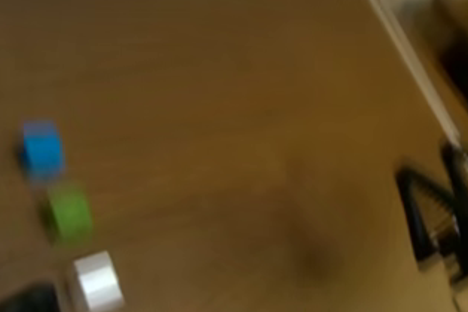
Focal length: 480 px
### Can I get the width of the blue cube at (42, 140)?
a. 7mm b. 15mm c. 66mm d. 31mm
d. 31mm

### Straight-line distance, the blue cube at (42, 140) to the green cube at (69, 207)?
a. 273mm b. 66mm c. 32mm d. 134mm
b. 66mm

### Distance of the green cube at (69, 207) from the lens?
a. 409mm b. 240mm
a. 409mm

